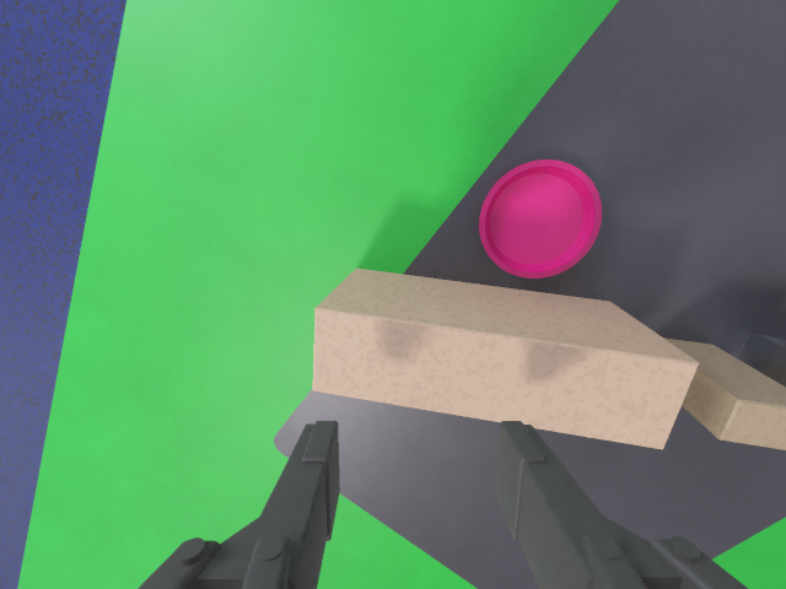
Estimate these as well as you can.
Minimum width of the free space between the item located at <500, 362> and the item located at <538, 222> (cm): 1.0 cm
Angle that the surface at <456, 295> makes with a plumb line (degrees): 0°
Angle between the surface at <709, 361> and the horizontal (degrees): 90°
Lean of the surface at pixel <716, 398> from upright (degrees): 0°
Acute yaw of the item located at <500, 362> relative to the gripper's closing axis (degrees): 5°
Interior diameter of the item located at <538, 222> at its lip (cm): 5.7 cm
